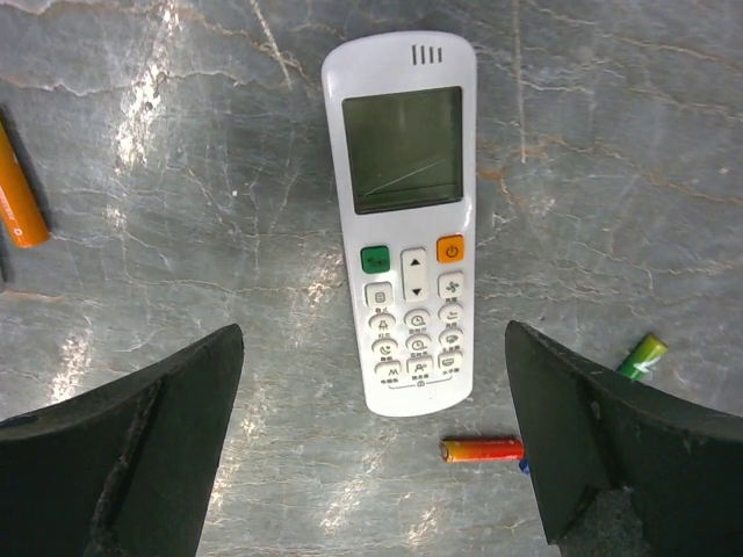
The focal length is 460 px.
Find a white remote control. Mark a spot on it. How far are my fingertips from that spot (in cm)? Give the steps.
Where the fingertips would meet: pixel (371, 339), depth: about 14.9 cm
White remote control: pixel (401, 89), depth: about 13.3 cm
Forward = object depth - fingertip depth = 13.3 - 14.9 = -1.6 cm
Right of the fingertips: about 0.9 cm
Down from the fingertips: about -7.5 cm
Straight-line distance = sqrt(forward^2 + right^2 + down^2) = sqrt((-1.6)^2 + 0.9^2 + (-7.5)^2) = 7.7 cm
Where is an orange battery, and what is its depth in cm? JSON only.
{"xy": [19, 209], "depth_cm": 14.3}
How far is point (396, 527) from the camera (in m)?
0.266
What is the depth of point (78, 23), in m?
0.130
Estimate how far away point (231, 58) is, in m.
0.140
